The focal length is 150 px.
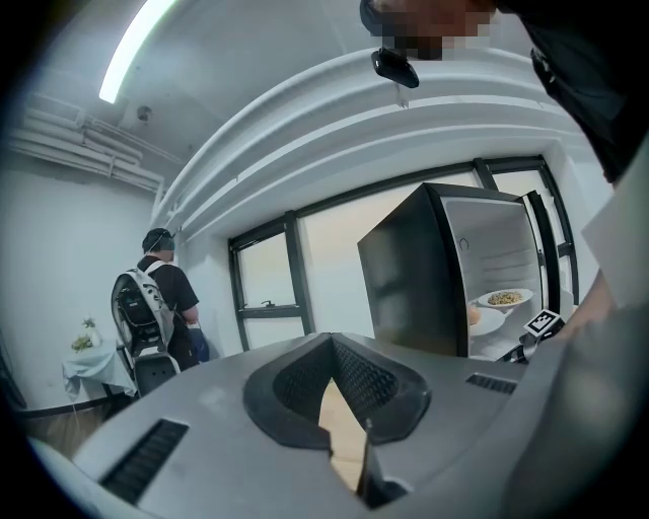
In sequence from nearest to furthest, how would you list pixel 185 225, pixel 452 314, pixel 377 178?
pixel 452 314
pixel 377 178
pixel 185 225

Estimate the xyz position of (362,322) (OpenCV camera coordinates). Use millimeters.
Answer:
(277, 479, 1093)

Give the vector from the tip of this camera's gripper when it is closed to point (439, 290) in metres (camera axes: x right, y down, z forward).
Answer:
(0.144, -0.012, 0.066)

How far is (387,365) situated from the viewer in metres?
0.06

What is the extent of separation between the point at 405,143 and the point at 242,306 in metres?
2.07

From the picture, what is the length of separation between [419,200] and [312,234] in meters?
1.15

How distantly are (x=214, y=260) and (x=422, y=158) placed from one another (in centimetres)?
208.8

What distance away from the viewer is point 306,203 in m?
1.24

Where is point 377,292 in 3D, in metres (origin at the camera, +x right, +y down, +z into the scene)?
(0.140, 0.089, 0.398)

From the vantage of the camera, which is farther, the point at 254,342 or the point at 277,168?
the point at 254,342

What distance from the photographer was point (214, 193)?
1064 millimetres

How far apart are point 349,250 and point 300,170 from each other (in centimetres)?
70.9

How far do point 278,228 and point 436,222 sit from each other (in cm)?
137.9

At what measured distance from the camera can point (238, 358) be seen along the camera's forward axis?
71 millimetres

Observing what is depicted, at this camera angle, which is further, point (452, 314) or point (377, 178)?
point (377, 178)

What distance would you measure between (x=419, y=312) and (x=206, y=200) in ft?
5.37

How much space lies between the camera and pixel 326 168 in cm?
95.2

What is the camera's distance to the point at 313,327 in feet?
3.98

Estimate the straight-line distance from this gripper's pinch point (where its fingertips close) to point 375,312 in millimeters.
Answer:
369

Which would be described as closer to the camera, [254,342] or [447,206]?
[447,206]

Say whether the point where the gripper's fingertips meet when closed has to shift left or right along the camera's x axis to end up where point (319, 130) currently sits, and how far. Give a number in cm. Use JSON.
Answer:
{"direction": "left", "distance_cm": 4.4}

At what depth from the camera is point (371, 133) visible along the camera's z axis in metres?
0.82

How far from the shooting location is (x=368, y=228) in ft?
3.69

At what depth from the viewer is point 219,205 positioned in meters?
1.28

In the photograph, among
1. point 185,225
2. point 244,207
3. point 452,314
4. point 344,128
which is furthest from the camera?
point 185,225

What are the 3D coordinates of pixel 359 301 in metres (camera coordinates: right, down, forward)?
(0.253, 0.315, 1.113)

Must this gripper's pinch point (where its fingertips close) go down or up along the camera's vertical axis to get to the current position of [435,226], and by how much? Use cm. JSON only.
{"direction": "up", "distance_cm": 9.6}
